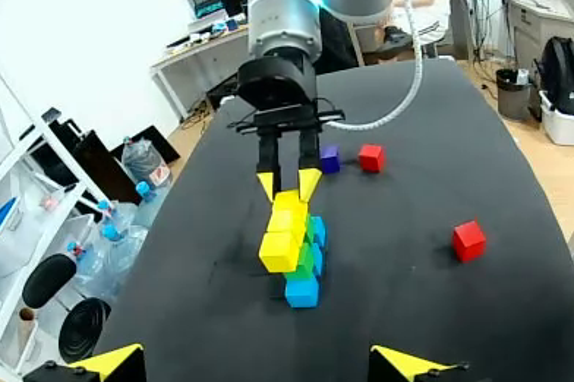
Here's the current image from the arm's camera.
> The yellow cube at pixel (277, 249) narrower than 2 centimetres? Reply YES or NO.
NO
> Pretend the robot grabs the red cube at pixel (469, 242) and brings it to the yellow cube at pixel (277, 249). Does the gripper carry it left or right in the frame?
left
